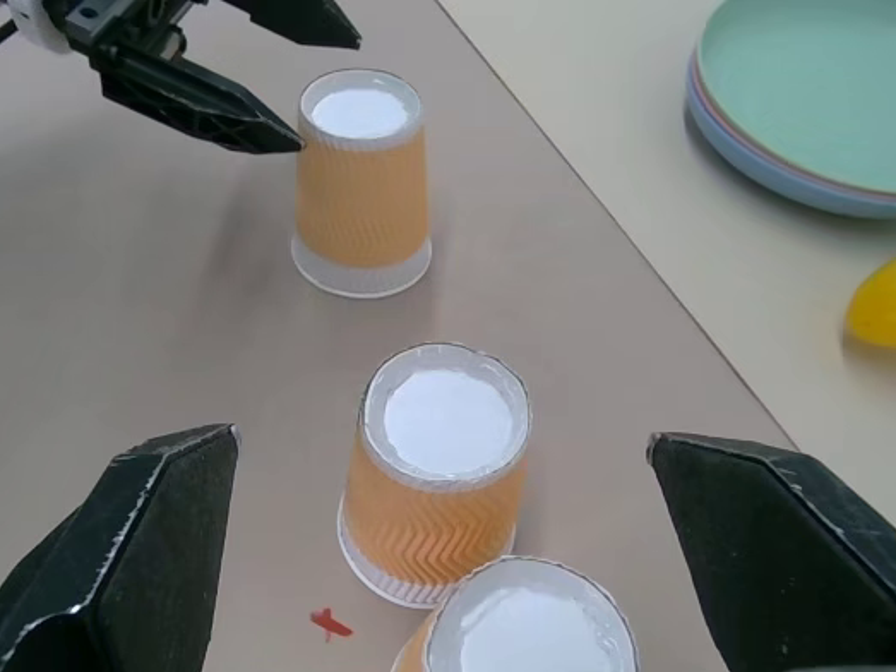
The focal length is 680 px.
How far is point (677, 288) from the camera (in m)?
0.377
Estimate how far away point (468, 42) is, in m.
0.508
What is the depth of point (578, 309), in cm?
36.6
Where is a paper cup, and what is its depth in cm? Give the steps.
Pixel: (360, 244)
Edges: (361, 71), (361, 297)
Span in pixels = 297 − 71 = 226 px
Physical span ≈ 10.5 cm
Distance = focal length × physical span / span in pixels = 680 × 10.5 / 226 = 31.6 cm
